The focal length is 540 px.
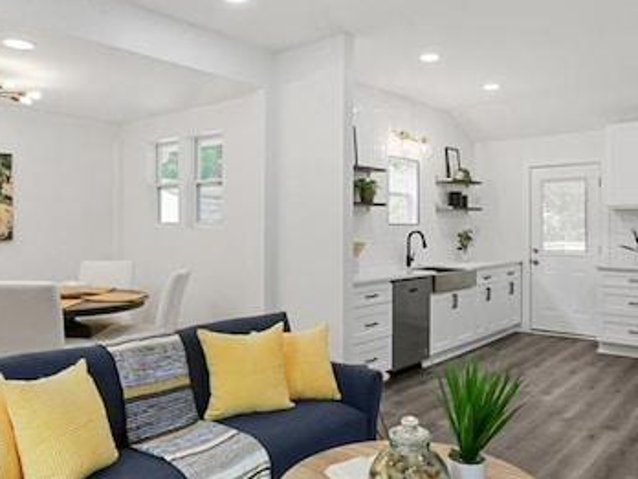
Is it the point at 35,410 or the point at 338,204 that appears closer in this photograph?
the point at 35,410

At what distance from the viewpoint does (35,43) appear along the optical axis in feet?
11.3

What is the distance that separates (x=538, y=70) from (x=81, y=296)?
14.4ft

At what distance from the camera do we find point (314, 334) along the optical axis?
2.83 metres

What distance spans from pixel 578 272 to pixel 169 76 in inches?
200

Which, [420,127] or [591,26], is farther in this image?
[420,127]

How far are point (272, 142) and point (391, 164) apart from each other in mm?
1735

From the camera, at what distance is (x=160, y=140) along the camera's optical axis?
227 inches

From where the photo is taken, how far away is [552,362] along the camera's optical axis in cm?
525

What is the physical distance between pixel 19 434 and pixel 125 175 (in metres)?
4.77

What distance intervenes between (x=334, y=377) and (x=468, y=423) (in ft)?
4.10

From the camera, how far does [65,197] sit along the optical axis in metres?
5.83

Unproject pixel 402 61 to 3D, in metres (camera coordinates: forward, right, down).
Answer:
(4.65, 0.74, -1.56)

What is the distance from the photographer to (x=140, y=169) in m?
6.00

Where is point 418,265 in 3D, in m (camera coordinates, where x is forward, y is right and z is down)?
(5.98, 1.13, 0.28)

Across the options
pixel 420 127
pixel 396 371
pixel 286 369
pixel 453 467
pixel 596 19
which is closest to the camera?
pixel 453 467

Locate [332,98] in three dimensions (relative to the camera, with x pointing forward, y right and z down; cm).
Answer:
(405, 11, -107)

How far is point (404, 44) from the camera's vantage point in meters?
4.21

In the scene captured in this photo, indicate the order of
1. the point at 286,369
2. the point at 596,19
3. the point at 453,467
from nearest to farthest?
the point at 453,467, the point at 286,369, the point at 596,19

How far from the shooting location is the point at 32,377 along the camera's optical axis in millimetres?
2078

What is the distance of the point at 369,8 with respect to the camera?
3514mm

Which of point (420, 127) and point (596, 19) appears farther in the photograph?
point (420, 127)

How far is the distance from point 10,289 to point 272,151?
2102 mm
